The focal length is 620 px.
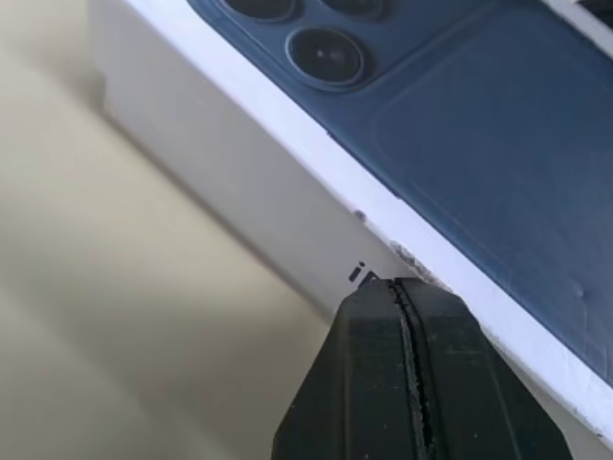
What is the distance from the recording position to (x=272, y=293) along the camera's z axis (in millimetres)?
128

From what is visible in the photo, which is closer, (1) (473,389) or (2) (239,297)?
(1) (473,389)

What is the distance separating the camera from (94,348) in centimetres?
11.0

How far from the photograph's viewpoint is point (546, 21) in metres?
0.140

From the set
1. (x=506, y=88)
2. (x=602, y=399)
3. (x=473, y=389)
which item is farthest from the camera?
(x=506, y=88)

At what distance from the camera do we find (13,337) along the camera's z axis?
0.351ft

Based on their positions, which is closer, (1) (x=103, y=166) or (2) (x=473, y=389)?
(2) (x=473, y=389)

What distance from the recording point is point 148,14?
0.113m

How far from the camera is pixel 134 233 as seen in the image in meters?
0.130

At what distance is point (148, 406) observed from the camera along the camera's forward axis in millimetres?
105

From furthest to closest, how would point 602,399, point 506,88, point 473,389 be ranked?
point 506,88, point 602,399, point 473,389

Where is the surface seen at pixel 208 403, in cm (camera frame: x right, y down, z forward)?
(-1.7, 3.0, 10.8)

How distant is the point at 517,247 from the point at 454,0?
62 millimetres

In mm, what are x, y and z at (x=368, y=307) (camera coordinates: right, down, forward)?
(8, 10, 81)

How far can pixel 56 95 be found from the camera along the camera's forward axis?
0.151m

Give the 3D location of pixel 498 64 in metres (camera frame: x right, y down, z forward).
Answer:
(0.040, -0.035, 0.127)

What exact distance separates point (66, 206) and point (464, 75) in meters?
0.085

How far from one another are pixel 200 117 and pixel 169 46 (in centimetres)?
1.4

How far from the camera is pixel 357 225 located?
9.9cm

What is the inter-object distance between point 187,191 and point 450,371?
8.7 cm

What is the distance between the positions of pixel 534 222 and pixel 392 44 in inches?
1.77

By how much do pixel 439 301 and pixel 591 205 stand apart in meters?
0.049
